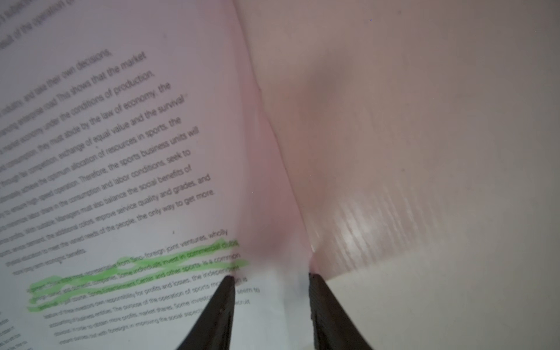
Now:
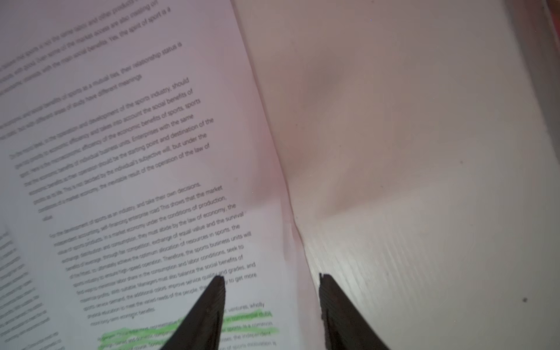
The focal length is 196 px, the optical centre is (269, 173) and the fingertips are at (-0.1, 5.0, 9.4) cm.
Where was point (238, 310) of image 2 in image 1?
[194, 243]
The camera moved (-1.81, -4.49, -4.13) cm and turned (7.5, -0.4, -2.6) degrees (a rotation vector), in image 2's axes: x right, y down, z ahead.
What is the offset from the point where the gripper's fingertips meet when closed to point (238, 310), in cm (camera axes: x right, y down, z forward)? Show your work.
In image 1: (194, 243)
Lens distortion: small
With the camera's turn undone = (194, 243) rotated by (-7.5, 0.4, 2.6) degrees = (187, 270)
Parallax in x = 187 - 238 = -51 px
Pixels from centre = 187 - 269 = -82 px
Depth = (focal length × move right - pixels from centre × move ahead) / parallax = (196 × (-1.81) - (-82) × (-4.13)) / (-51) = (-354.76 - 338.66) / (-51) = -693.42 / (-51) = 13.6 cm
Right of the camera ≈ -2.1 cm
Down from the camera ≈ 8.9 cm
From the fingertips = (right, down, depth) - fingertips = (-2.1, 8.9, 13.6) - (-0.1, 5.0, 9.4) = (-2.0, 3.9, 4.2) cm
Would the fingertips close on that exact spot? no
